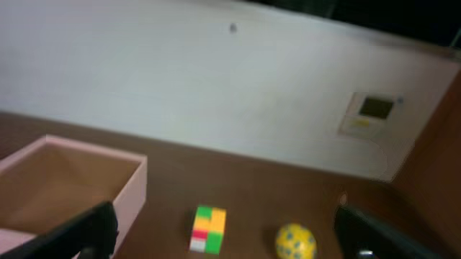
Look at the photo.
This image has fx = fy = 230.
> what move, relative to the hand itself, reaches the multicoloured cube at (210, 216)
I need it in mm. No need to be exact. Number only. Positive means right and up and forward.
-31, -227, +225
